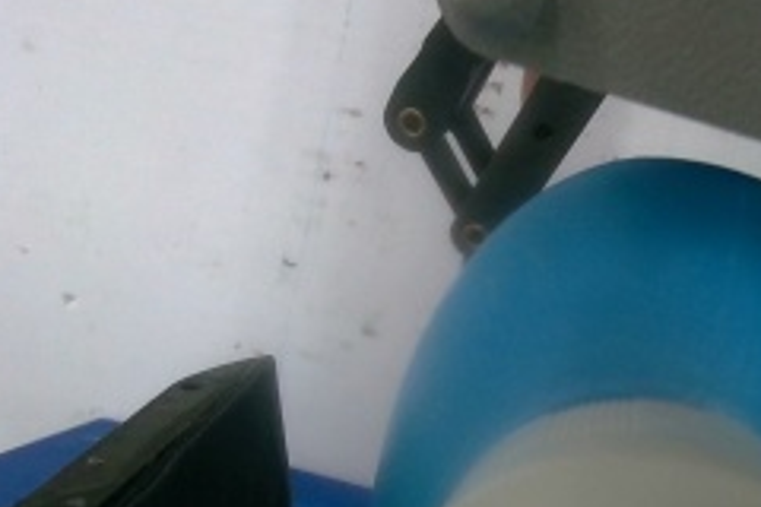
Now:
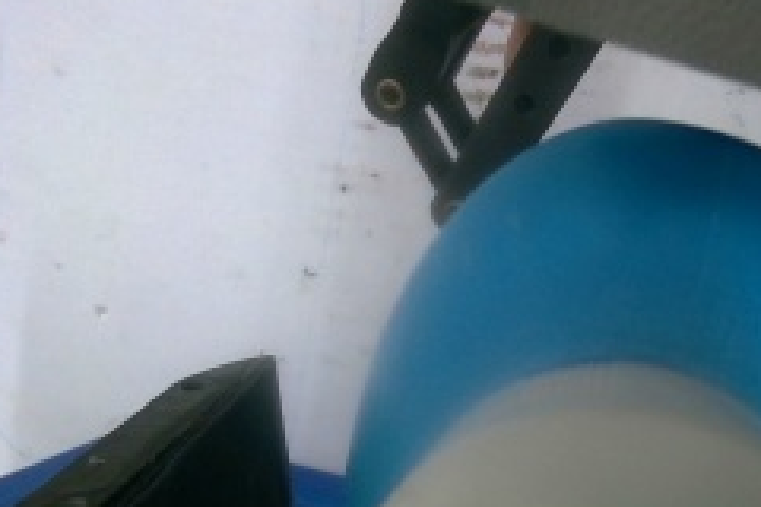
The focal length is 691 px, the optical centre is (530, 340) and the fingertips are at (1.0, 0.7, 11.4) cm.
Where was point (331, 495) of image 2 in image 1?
[308, 495]
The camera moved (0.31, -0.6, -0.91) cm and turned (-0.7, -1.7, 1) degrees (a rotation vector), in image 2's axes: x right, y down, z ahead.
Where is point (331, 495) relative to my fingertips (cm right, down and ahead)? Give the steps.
In image 1: (308, 495)
Lens distortion: small
Without the rotation = (308, 495) rotated by (0.7, 1.7, -1) degrees = (334, 488)
Disparity in y = 488 - 495 = -7 px, too small to triangulate
Estimated depth ≈ 34.1 cm
Right of the camera = (x - centre x) · depth / focal length = (331 - 530) · 34.1 / 691 = -9.8 cm
Down from the camera = (y - centre y) · depth / focal length = (495 - 340) · 34.1 / 691 = 7.6 cm
Offset = (right, down, depth) - fingertips = (-9.8, 7.6, 34.1) - (1.0, 0.7, 11.4) = (-10.8, 6.9, 22.7) cm
If I closed now, would that point be between the fingertips? no
